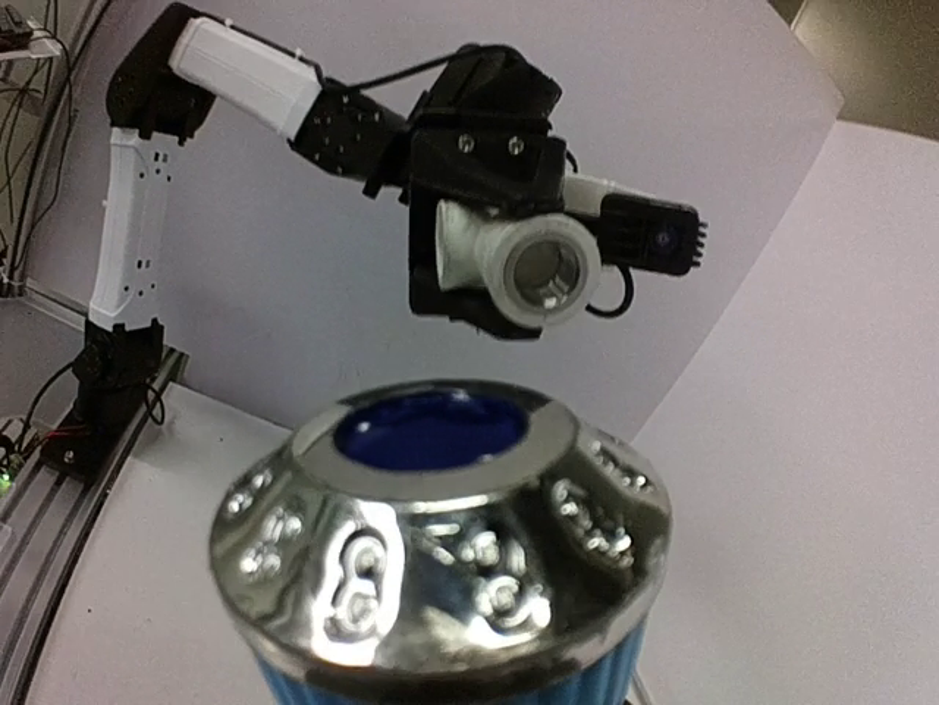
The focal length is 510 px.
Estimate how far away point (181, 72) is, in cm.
31.8
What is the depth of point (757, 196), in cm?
72.7
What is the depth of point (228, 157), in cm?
56.9
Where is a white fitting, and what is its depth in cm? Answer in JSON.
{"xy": [480, 248], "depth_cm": 16.9}
